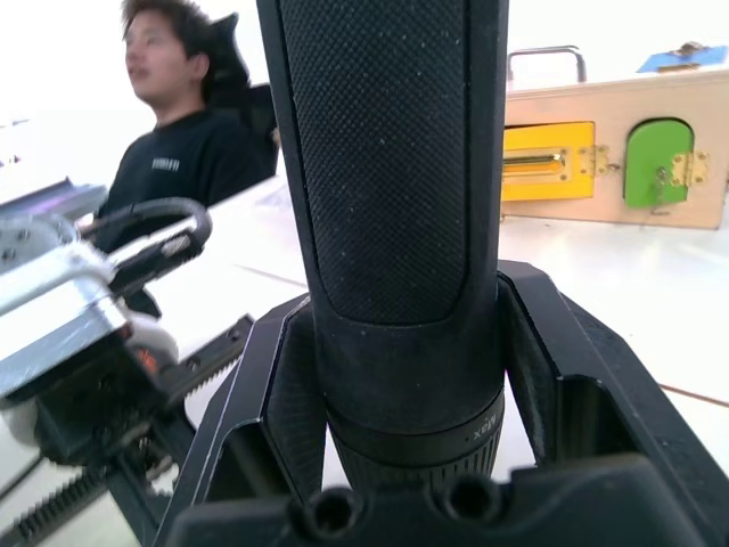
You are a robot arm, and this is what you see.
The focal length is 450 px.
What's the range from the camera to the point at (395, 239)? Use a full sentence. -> Along the camera's viewing axis, the point at (395, 239) is 6.4 cm out.
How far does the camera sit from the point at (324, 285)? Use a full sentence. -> Judging by eye, the point at (324, 285) is 7.2 cm from the camera.
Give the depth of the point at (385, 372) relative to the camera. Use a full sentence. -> The z-distance from the camera to the point at (385, 372) is 7.4 cm.
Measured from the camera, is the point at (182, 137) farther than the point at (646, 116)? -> yes
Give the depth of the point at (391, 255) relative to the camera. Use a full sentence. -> The camera sees the point at (391, 255) at a depth of 6.5 cm.
